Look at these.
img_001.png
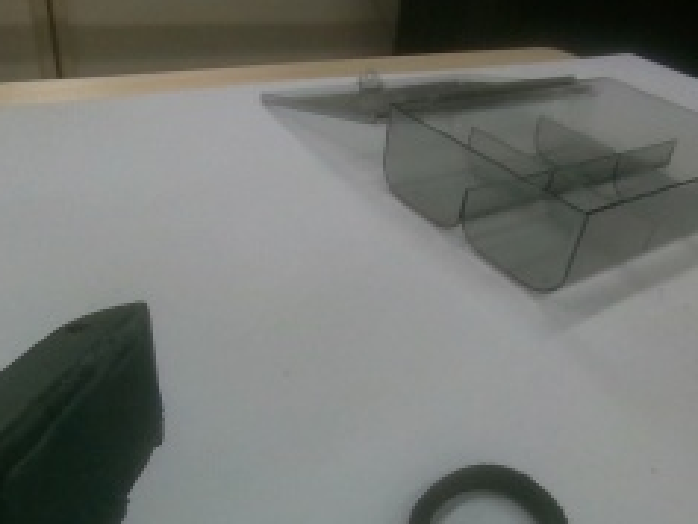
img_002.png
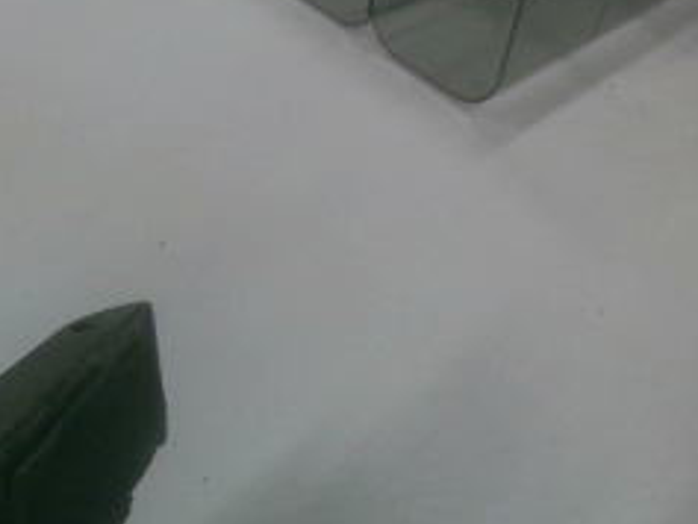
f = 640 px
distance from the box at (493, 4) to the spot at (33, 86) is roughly 0.151 m
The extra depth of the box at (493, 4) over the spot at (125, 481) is 0.119 m.
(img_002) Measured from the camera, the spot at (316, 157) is 0.205 m away.
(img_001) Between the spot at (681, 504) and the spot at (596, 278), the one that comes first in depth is the spot at (681, 504).
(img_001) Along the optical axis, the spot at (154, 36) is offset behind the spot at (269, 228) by 1.195 m.
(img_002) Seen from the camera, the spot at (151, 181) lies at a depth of 0.193 m.
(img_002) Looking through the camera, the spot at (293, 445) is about 0.142 m away.
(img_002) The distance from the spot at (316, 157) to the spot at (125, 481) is 0.143 m.
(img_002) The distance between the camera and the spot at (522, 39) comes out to 0.204 m.
